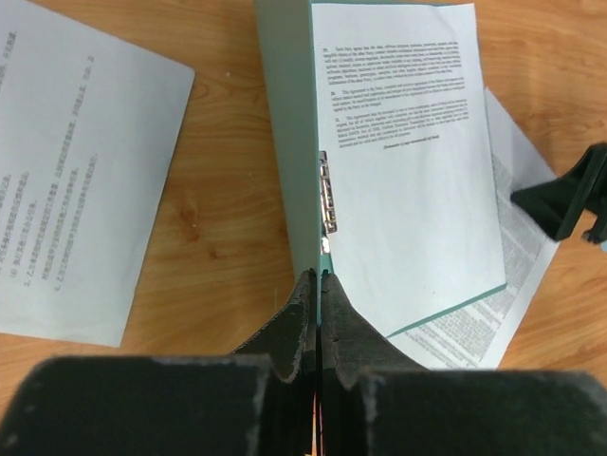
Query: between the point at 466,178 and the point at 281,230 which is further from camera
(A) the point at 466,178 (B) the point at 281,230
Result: (A) the point at 466,178
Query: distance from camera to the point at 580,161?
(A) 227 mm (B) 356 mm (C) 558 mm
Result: (B) 356 mm
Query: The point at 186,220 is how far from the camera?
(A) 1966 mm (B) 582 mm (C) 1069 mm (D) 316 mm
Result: (D) 316 mm
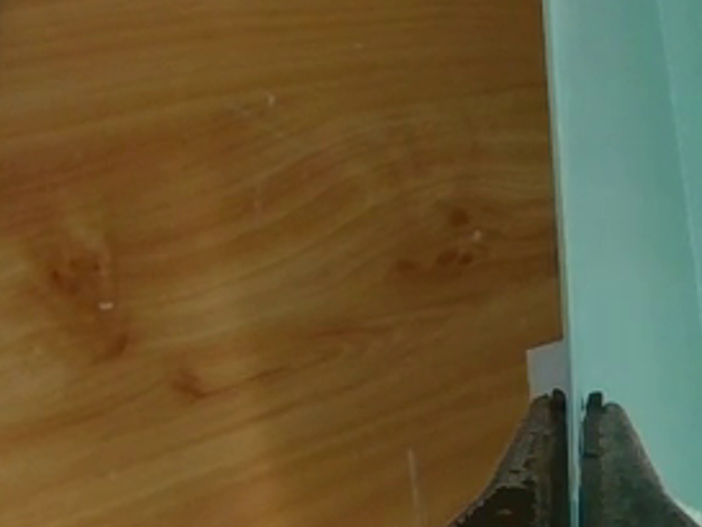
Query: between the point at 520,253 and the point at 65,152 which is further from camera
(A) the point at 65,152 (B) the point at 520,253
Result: (B) the point at 520,253
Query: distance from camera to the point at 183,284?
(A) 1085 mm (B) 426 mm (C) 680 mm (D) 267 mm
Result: (D) 267 mm
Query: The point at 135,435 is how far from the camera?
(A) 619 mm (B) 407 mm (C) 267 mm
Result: (C) 267 mm
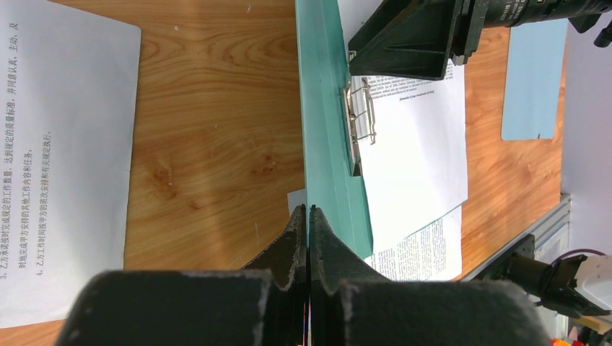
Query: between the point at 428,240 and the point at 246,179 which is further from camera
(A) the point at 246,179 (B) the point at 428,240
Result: (B) the point at 428,240
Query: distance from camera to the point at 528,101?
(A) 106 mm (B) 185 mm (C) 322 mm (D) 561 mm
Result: (D) 561 mm
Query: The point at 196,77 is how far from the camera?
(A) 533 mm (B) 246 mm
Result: (B) 246 mm
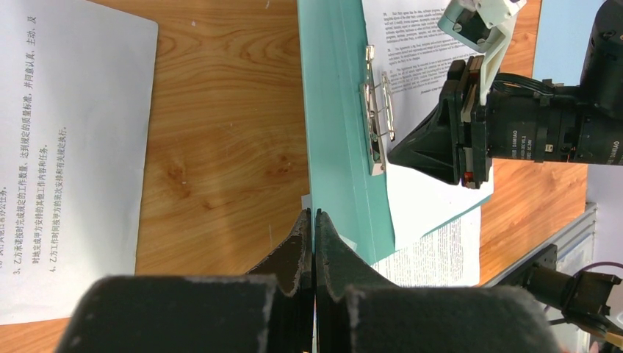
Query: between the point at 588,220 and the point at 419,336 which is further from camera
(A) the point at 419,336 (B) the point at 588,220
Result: (B) the point at 588,220
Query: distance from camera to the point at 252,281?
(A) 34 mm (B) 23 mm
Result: (A) 34 mm
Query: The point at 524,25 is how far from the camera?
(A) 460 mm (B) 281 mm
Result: (A) 460 mm
